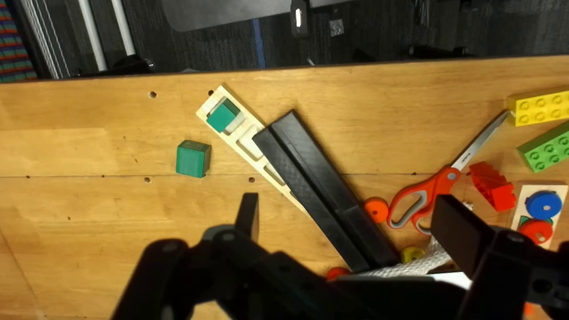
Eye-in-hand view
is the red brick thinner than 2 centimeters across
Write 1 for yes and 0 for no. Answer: 0
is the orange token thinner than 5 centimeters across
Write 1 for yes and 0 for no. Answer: 1
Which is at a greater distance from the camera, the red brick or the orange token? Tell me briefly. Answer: Probably the orange token.
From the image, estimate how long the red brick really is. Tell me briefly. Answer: Around 6.7 centimeters, longest side.
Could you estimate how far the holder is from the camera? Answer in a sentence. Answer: It's roughly 41.2 centimeters from the lens.
